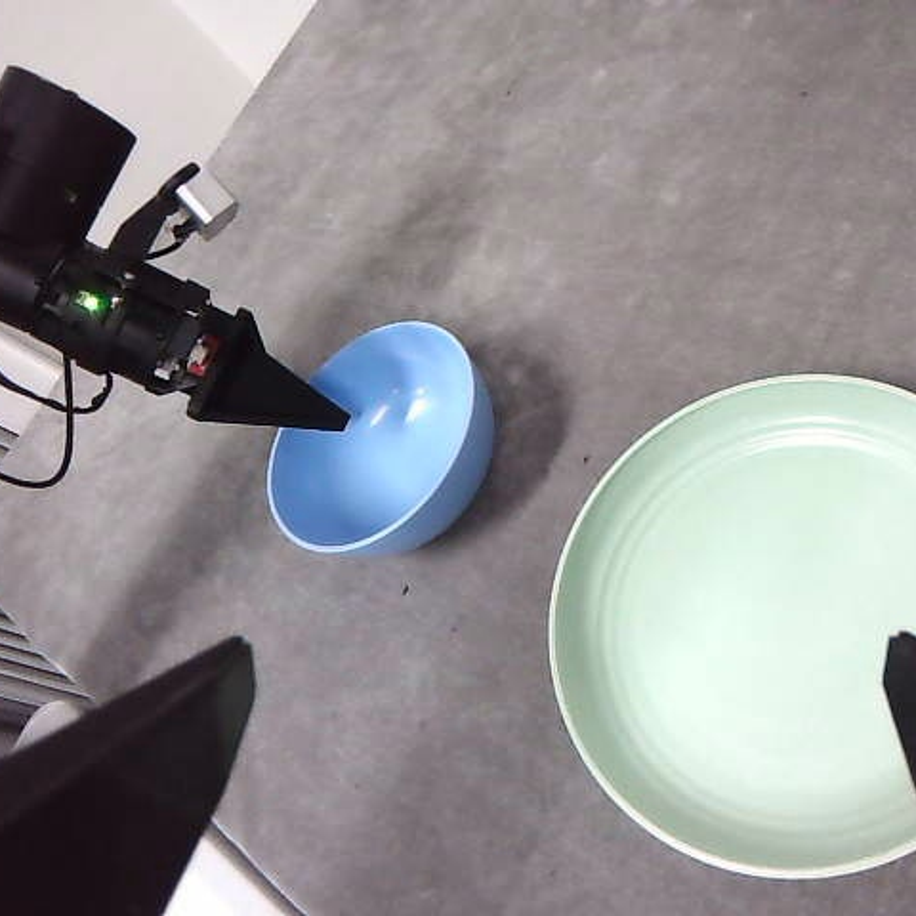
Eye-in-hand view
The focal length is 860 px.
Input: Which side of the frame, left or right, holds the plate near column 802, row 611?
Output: right
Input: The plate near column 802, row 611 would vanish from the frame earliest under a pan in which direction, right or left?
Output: left
